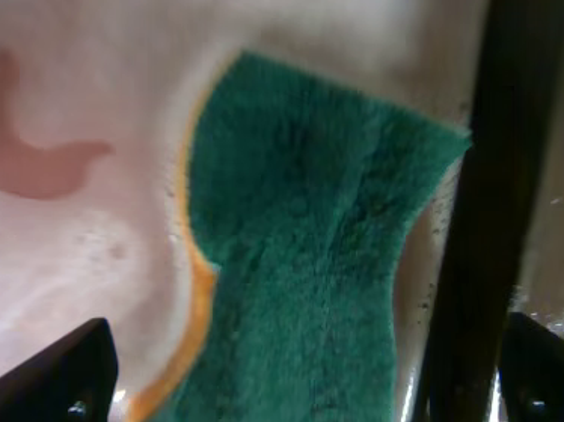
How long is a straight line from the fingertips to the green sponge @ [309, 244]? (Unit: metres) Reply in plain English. From the end effector fingertips to the green sponge @ [309, 244] it is 0.029 m.
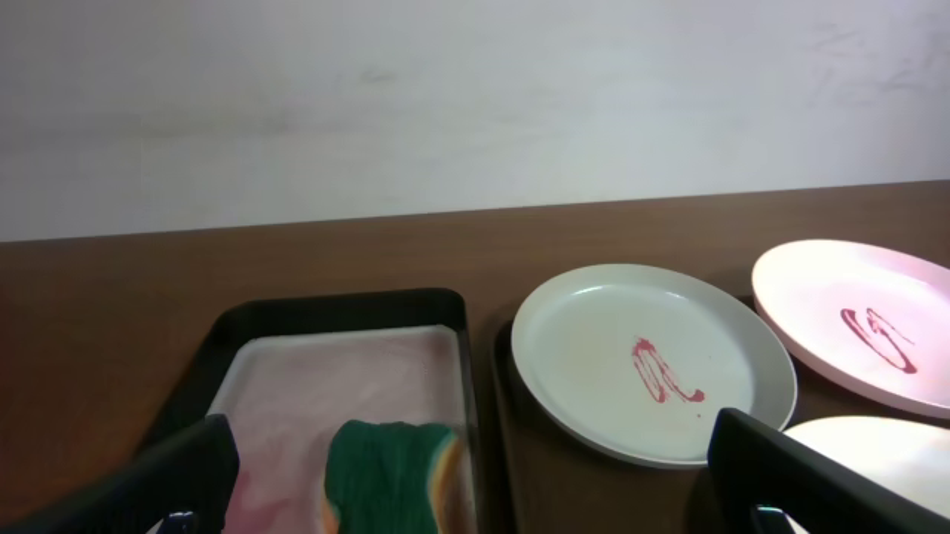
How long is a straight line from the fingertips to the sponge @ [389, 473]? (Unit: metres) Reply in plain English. From the end effector fingertips to the sponge @ [389, 473] it is 0.173 m.
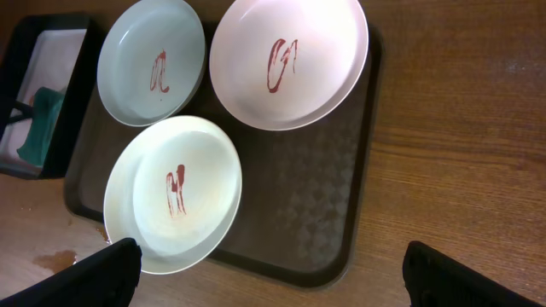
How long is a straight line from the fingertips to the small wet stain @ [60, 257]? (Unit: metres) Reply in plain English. From the end effector fingertips to the small wet stain @ [60, 257] it is 0.439 m.
